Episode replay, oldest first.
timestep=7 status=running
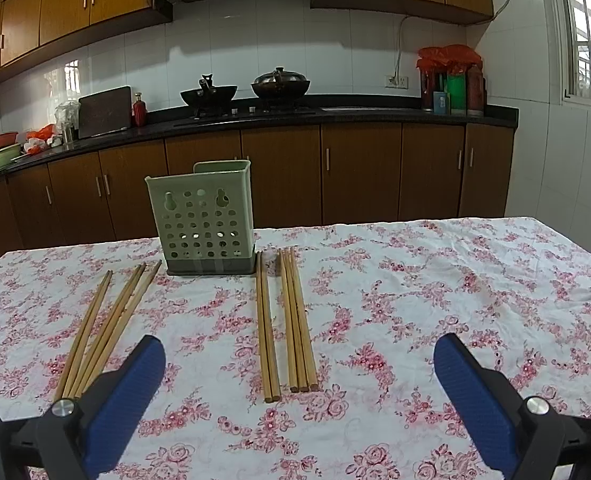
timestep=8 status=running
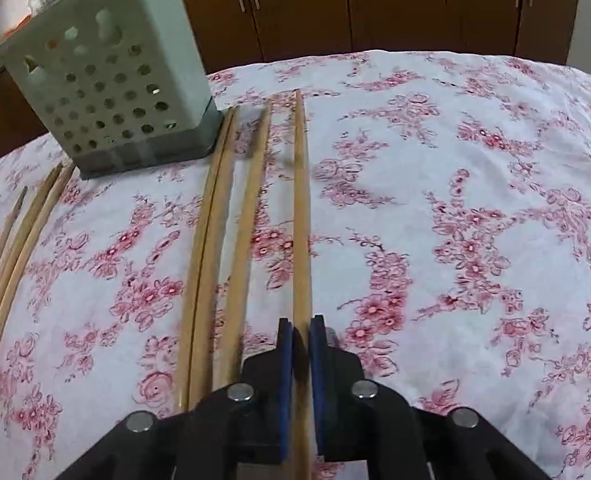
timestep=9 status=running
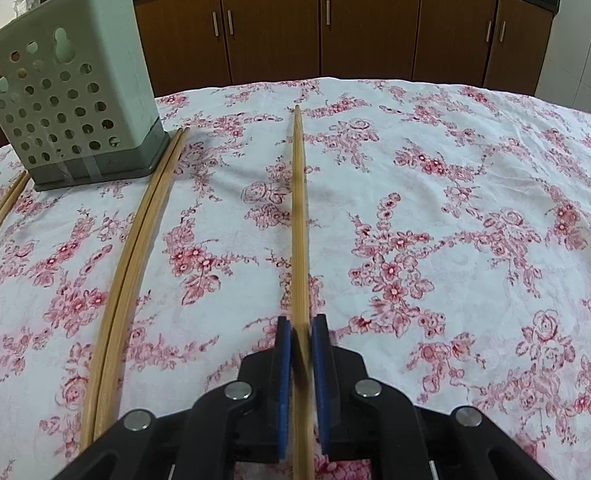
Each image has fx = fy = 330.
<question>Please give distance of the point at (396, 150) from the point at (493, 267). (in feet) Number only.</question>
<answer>0.4</answer>
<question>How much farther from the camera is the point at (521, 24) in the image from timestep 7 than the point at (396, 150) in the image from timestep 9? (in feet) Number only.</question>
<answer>3.2</answer>
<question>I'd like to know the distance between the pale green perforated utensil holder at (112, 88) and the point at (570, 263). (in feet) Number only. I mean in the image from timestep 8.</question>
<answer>0.9</answer>
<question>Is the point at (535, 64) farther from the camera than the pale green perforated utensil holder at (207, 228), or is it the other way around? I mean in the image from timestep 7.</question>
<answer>point at (535, 64)</answer>
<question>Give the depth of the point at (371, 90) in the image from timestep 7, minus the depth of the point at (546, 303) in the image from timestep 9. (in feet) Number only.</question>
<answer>5.9</answer>
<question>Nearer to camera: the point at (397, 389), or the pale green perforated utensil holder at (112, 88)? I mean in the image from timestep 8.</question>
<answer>point at (397, 389)</answer>
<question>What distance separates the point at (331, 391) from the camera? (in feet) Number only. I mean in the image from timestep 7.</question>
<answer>0.8</answer>
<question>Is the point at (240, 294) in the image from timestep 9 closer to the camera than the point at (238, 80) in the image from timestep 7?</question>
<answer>yes</answer>
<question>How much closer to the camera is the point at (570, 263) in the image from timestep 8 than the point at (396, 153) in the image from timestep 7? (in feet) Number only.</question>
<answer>4.7</answer>
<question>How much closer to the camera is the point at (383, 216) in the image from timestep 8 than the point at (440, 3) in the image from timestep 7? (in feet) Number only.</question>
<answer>4.0</answer>
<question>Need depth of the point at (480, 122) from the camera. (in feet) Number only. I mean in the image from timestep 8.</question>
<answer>0.7</answer>
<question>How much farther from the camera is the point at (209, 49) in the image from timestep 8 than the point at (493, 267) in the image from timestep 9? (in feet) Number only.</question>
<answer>3.3</answer>
